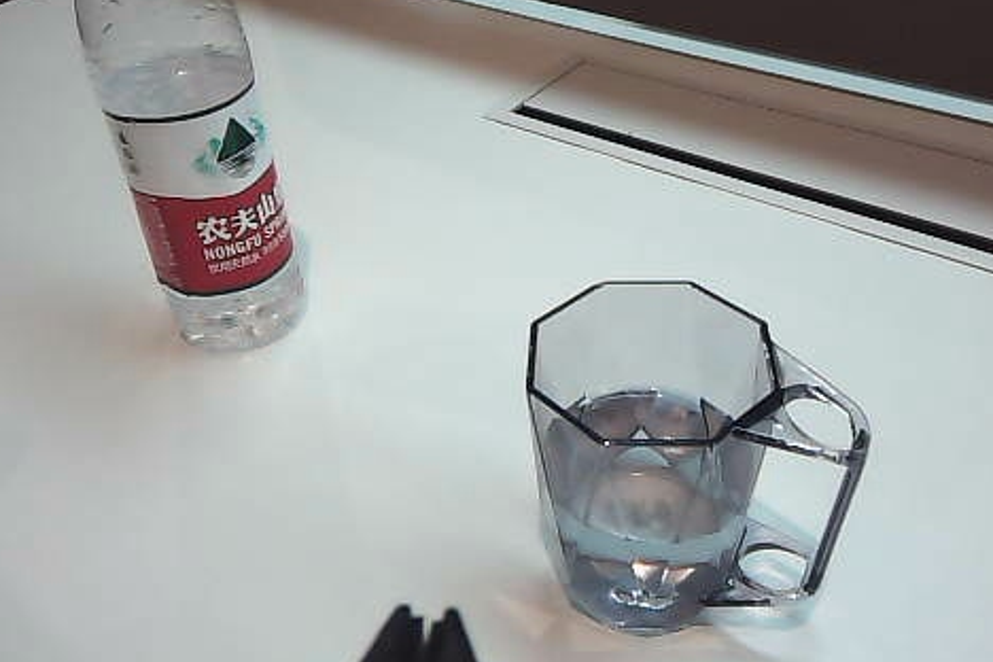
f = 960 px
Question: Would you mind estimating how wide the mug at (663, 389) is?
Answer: 0.103 metres

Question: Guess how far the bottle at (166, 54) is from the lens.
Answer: 0.387 metres

